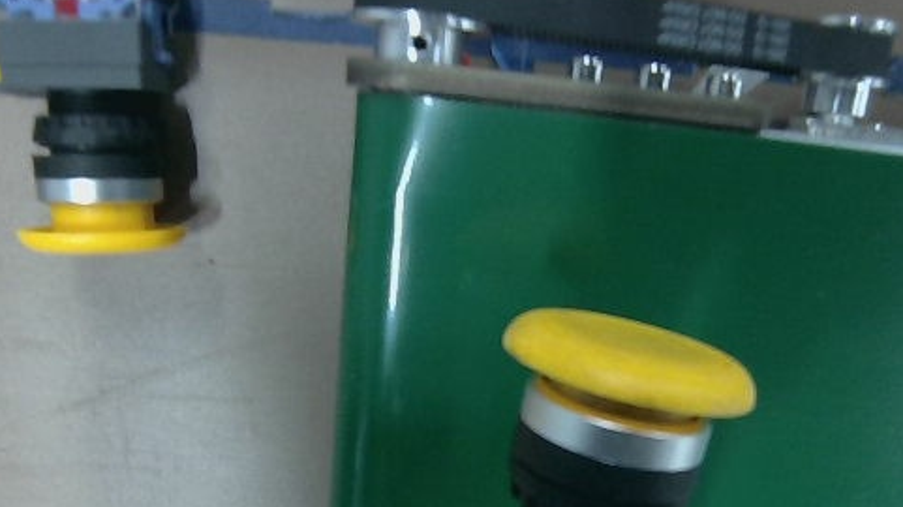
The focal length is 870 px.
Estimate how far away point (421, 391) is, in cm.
18.3
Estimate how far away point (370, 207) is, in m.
0.172
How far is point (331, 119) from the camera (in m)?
0.234
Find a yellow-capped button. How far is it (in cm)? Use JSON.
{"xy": [611, 359], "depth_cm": 12.9}
